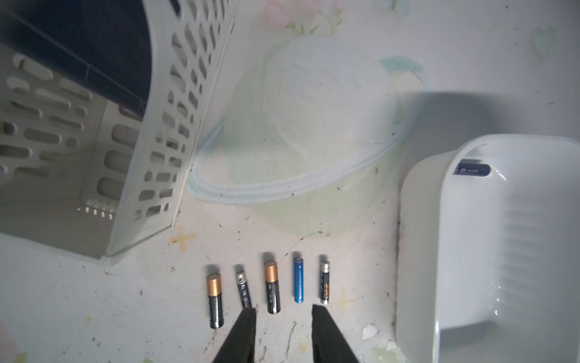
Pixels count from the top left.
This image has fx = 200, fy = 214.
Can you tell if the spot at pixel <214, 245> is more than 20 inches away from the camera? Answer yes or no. no
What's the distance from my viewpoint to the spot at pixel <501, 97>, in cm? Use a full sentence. The spot at pixel <501, 97> is at a depth of 23.6 centimeters.
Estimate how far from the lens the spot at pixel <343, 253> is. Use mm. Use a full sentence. Along the camera's viewing axis, the spot at pixel <343, 253> is 225 millimeters out.
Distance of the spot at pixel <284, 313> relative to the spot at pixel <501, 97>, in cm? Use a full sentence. The spot at pixel <501, 97> and the spot at pixel <284, 313> sit about 33.9 centimeters from each other.
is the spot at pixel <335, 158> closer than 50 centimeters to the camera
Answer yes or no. yes
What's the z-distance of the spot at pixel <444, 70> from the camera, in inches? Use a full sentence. In this image, the depth of the spot at pixel <444, 70> is roughly 8.8 inches.
